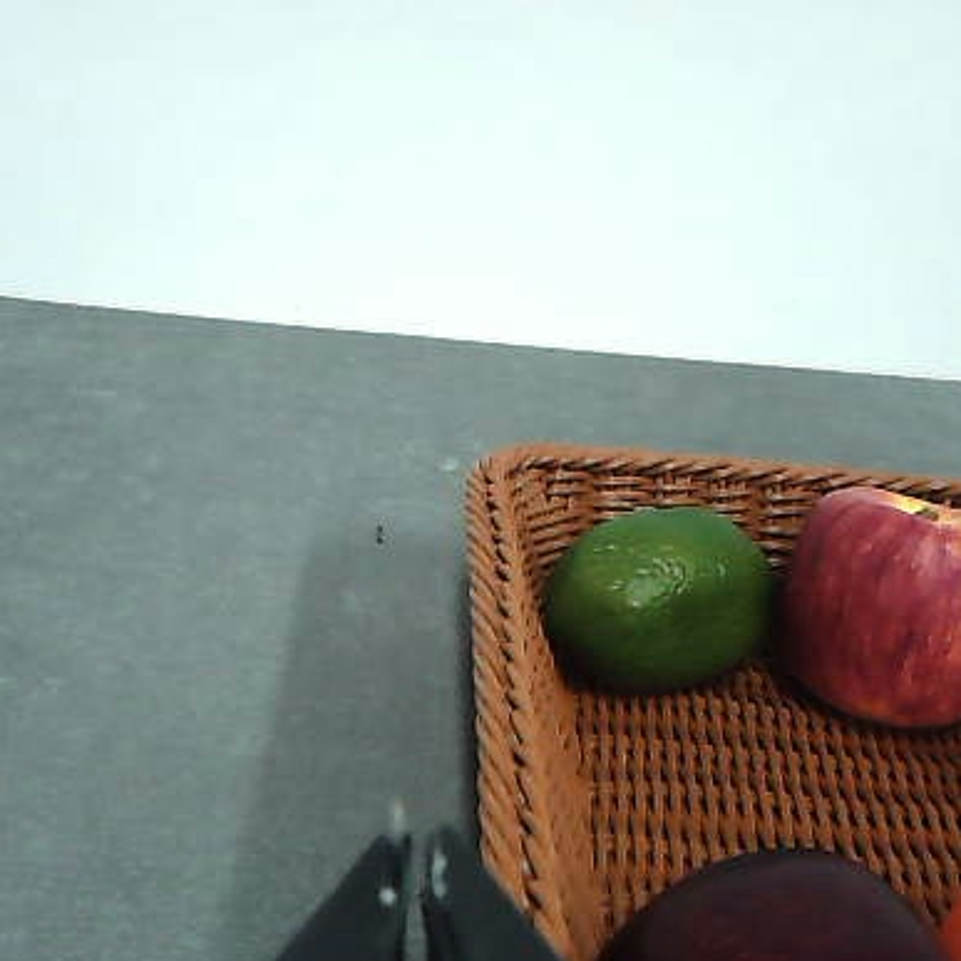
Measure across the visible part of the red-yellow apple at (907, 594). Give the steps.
Physical span ~ 6.8 cm
Opposite edges: (879, 722), (928, 504)
Apparent span = sqrt((928 - 879)**2 + (722 - 504)**2) = 223 px
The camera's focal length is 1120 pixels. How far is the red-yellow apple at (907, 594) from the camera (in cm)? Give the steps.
Depth = focal length * physical span / apparent span = 1120 * 6.8 / 223 = 34.2 cm
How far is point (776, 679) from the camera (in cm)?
38.1
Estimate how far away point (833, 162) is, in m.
0.671
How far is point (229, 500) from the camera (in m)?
0.493
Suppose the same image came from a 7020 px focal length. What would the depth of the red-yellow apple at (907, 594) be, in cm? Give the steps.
Depth = focal length * physical span / apparent span = 7020 * 6.8 / 223 = 214.1 cm
